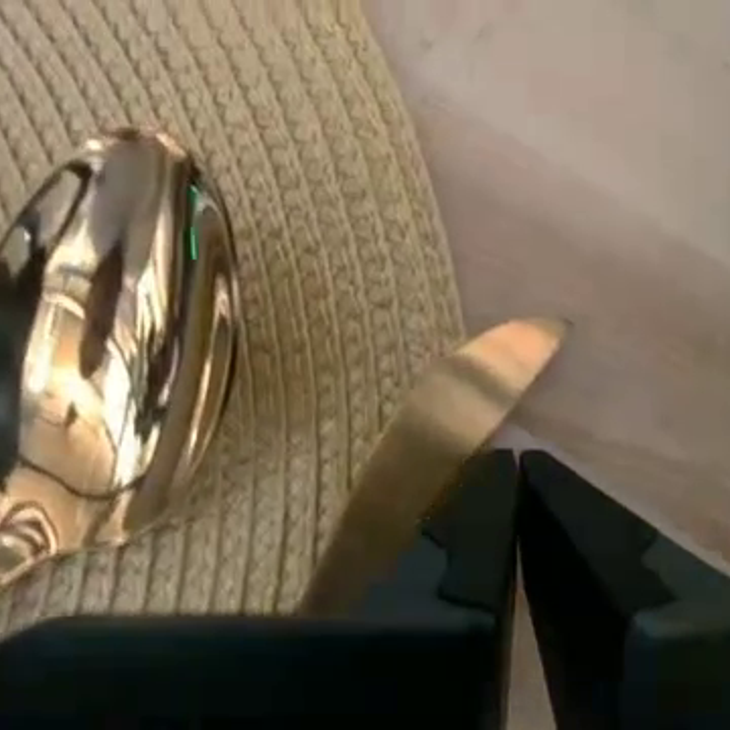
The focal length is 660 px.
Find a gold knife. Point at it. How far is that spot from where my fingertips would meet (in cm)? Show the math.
Where the fingertips would meet: pixel (529, 474), depth ≈ 10.9 cm
Gold knife: pixel (461, 406), depth ≈ 9.6 cm
Ahead = object depth - fingertip depth = 9.6 - 10.9 = -1.3 cm
Right of the fingertips ≈ -1.1 cm
Down from the fingertips ≈ -1.2 cm
Straight-line distance = √(ahead² + right² + down²) = √((-1.3)² + (-1.1)² + (-1.2)²) = 2.1 cm
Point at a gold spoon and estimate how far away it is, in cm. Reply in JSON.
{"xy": [108, 347], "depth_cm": 8.3}
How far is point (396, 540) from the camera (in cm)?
9.3
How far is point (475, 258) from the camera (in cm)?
10.6
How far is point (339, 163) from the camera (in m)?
0.107
